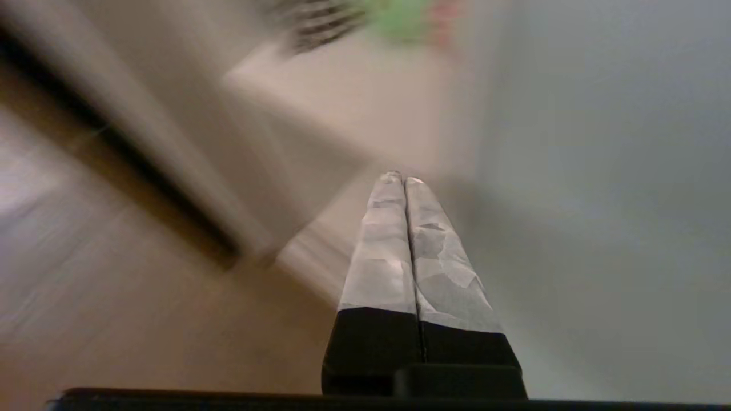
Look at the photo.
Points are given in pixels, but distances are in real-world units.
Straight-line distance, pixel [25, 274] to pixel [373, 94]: 47.8 in.
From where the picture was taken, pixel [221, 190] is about 26.6 in away.
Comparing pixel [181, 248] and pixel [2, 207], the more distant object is pixel [2, 207].
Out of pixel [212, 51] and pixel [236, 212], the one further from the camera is pixel [236, 212].
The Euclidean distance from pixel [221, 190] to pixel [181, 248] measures 18.2 in.
